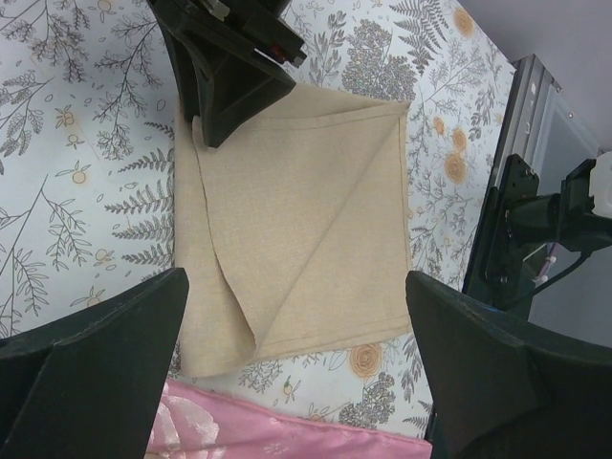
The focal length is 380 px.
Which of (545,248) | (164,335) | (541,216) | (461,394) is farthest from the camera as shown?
(545,248)

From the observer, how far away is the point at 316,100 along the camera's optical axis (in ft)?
1.199

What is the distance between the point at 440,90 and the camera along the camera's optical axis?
1.544 ft

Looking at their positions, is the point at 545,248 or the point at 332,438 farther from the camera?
the point at 545,248

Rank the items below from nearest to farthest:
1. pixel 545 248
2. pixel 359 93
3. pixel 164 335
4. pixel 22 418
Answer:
pixel 22 418 → pixel 164 335 → pixel 359 93 → pixel 545 248

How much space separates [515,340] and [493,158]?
50.4 centimetres

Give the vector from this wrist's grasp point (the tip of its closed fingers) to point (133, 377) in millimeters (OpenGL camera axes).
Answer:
(-45, -22, 46)

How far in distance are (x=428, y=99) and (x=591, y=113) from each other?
405 millimetres

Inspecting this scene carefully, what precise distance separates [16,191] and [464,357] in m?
0.274

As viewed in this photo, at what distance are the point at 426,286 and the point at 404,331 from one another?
0.280 metres

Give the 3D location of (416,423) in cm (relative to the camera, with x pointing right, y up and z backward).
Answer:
(12.3, -19.8, -38.8)

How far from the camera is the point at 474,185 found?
48.4 centimetres

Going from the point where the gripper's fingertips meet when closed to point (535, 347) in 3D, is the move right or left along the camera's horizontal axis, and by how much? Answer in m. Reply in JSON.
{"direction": "right", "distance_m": 0.049}

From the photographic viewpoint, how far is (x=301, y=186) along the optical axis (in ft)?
1.140

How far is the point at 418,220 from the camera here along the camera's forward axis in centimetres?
42.3

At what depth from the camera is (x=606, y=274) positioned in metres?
0.650

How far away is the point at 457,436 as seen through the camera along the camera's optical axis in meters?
0.101

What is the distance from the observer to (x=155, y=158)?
0.286 metres

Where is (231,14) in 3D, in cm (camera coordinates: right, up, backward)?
(-3.4, 11.2, -19.1)

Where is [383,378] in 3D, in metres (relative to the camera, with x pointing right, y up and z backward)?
(0.085, -0.145, -0.373)

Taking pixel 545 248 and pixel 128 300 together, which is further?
pixel 545 248

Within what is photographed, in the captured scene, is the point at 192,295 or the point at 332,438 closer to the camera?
the point at 192,295

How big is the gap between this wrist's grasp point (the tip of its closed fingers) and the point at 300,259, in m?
0.185

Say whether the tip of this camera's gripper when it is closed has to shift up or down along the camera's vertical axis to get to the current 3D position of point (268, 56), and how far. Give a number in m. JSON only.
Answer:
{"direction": "up", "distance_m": 0.127}

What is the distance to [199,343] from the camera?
268 millimetres

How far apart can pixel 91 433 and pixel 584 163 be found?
1.630ft

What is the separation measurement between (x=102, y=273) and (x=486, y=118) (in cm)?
50.7
